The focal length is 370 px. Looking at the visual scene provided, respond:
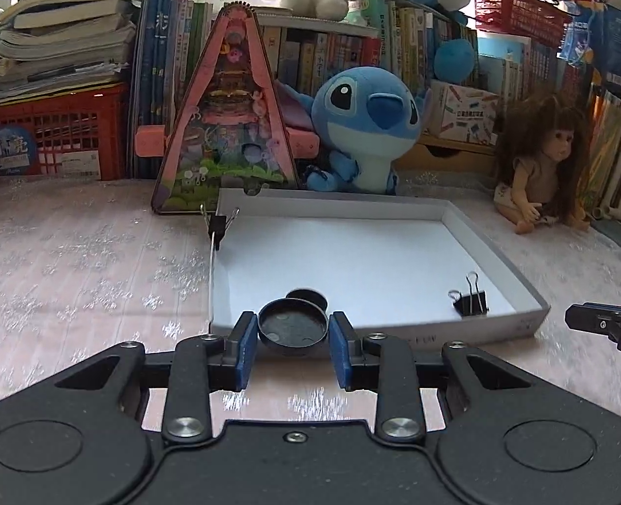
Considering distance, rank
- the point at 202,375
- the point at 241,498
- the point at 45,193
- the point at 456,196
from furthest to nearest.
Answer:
the point at 456,196
the point at 45,193
the point at 202,375
the point at 241,498

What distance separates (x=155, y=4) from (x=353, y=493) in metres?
0.514

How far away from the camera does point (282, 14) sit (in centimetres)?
44.2

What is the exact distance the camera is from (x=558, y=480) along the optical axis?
0.041 meters

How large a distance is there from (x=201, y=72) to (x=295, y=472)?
1.232ft

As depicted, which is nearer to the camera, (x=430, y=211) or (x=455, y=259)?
(x=455, y=259)

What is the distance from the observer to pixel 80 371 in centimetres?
7.5

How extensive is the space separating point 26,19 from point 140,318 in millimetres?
417

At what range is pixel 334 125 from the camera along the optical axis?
1.387 ft

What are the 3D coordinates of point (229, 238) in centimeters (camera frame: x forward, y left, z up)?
(37.3, 8.4, 1.4)

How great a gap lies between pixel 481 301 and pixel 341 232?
174mm

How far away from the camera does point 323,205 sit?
17.20 inches

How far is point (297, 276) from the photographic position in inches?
13.30

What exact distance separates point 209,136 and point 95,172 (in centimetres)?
19.3

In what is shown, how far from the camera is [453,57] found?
20.08 inches

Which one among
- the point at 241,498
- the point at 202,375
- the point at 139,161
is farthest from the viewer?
the point at 139,161

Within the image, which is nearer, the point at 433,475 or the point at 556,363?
the point at 433,475

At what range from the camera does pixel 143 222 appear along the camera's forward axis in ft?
1.246

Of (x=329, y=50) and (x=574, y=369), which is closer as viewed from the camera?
(x=574, y=369)

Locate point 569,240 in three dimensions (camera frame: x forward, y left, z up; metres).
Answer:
(0.501, -0.431, 0.014)

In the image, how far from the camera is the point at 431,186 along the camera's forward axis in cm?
55.7

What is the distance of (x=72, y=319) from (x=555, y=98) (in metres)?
0.685

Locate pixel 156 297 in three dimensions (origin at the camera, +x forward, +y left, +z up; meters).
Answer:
(0.283, 0.127, -0.038)
